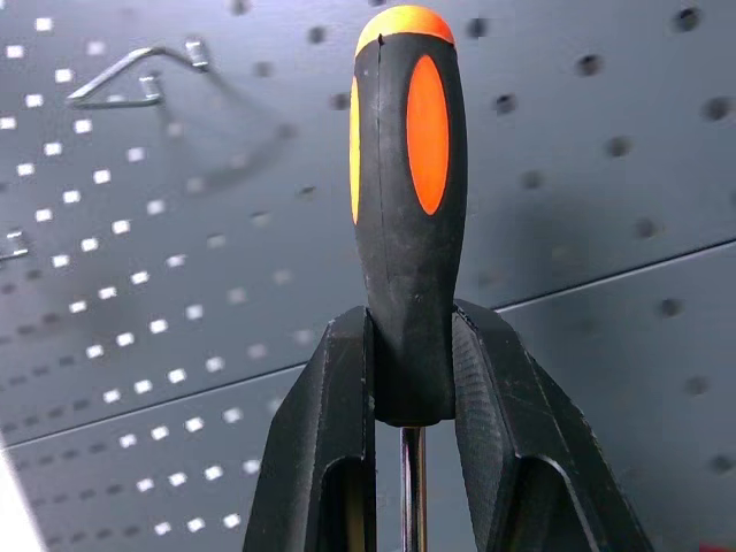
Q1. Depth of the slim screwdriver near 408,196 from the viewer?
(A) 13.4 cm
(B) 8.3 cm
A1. B

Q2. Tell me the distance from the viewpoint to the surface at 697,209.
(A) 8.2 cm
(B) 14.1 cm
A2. B

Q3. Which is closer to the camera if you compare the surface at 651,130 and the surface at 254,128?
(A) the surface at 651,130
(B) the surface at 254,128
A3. A

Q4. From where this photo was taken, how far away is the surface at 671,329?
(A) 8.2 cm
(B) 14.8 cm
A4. B

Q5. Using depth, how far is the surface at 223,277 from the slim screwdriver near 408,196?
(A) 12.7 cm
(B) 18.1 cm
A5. A

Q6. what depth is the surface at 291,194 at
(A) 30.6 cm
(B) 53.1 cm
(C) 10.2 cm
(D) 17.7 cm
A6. D

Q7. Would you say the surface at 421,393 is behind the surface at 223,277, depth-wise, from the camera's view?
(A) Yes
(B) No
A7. B

